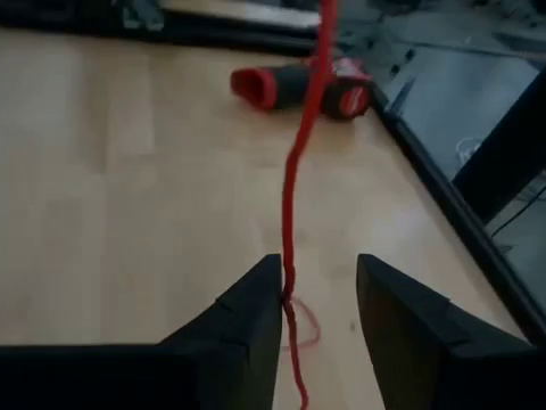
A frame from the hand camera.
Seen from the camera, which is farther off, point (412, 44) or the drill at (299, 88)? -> point (412, 44)
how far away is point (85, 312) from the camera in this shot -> 25.4 cm
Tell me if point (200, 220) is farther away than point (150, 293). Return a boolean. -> true
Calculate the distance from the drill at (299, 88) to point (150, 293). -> 30.0 cm
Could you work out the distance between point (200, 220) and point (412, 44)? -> 318.3 cm
